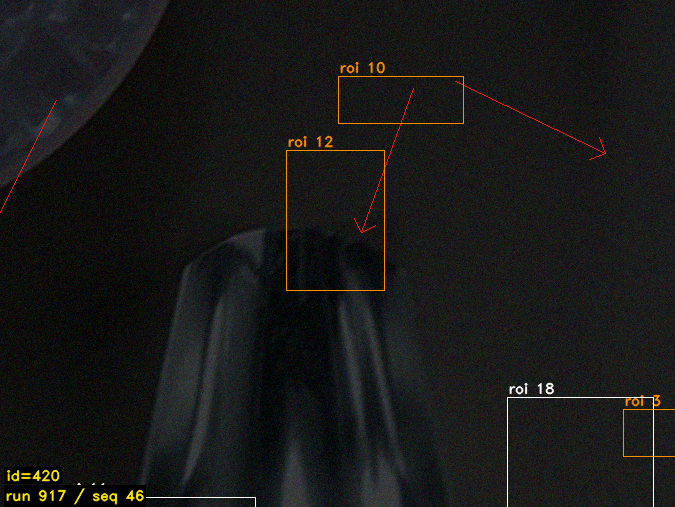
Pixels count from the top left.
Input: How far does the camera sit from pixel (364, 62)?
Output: Depth: 0.359 m.
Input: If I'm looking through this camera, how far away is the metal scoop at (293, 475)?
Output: Its depth is about 0.334 m.
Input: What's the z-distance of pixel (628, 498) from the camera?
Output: 0.370 m.
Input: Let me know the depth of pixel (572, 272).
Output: That's 0.365 m.
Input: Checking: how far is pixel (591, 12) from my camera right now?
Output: Estimated at 0.361 m.
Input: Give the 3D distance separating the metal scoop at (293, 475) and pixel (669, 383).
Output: Estimated: 0.133 m.
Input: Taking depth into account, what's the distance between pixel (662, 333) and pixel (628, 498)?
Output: Around 0.058 m.
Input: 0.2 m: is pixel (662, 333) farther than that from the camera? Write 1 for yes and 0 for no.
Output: 1
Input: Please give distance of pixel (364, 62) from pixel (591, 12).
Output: Just about 0.077 m.
